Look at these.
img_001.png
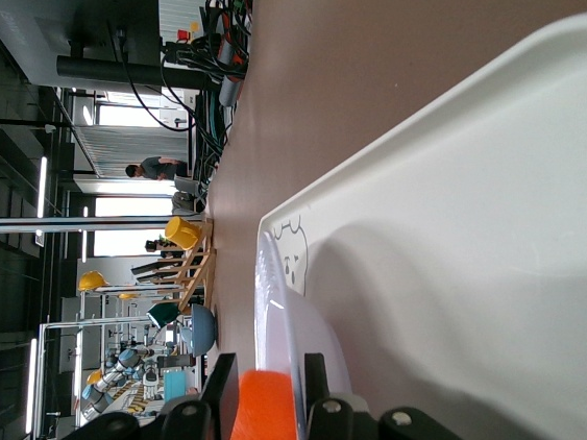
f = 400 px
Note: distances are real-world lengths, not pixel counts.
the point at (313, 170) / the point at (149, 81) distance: 26 inches
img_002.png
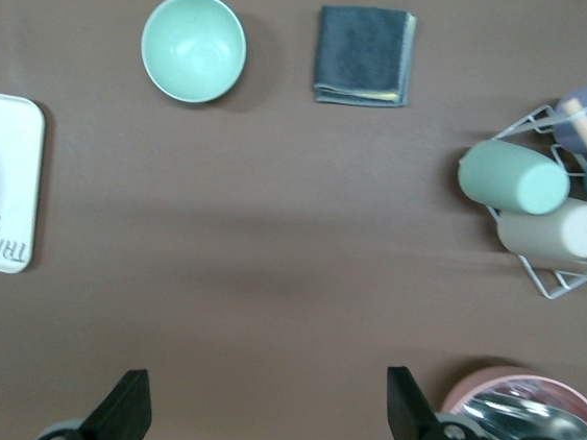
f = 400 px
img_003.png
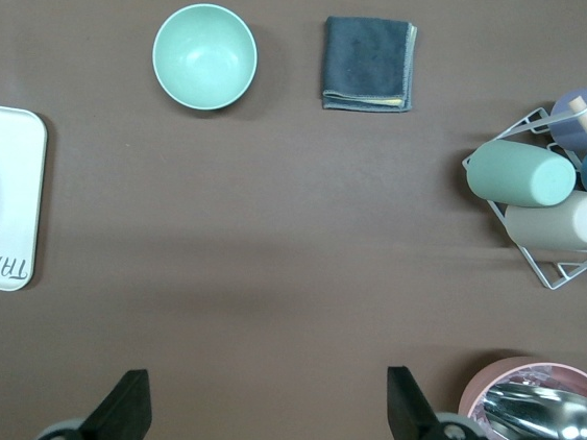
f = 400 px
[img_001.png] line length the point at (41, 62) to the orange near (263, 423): 39 inches
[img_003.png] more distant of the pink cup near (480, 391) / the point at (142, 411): The pink cup near (480, 391)
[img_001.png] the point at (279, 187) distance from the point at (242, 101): 11 inches
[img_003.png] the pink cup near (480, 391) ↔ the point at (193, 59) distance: 23 inches
